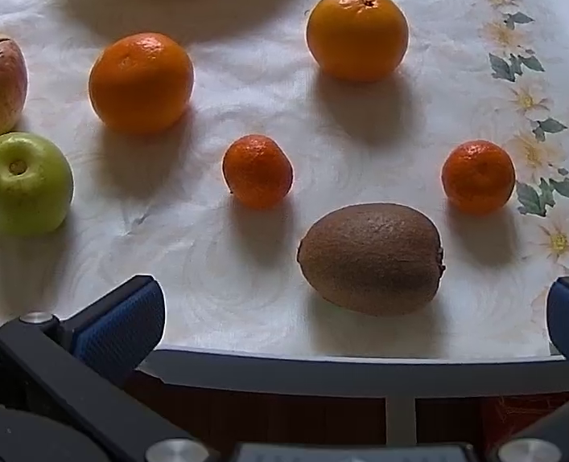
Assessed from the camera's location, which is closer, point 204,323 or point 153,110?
point 204,323

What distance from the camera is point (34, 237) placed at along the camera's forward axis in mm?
287

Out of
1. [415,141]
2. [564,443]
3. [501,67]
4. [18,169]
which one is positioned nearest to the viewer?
[564,443]

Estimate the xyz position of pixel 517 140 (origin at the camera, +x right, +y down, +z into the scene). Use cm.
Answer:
(12.9, -4.9, 31.3)

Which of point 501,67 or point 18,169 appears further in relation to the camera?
point 501,67

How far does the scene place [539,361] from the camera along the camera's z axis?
236 mm

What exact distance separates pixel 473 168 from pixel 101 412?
0.774ft

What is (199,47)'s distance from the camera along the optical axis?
0.35 meters

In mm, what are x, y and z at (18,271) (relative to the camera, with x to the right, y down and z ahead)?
(-131, 24, 277)

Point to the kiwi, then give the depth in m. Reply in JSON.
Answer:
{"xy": [372, 259], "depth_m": 0.241}

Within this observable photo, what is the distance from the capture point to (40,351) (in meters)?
0.08

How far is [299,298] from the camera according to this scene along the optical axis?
27.1cm

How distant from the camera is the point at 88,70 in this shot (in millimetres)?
342

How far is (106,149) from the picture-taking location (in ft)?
1.03

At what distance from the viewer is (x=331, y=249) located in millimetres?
248

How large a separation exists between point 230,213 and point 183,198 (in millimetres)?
25

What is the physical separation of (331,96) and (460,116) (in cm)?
7.4

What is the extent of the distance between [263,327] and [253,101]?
131mm
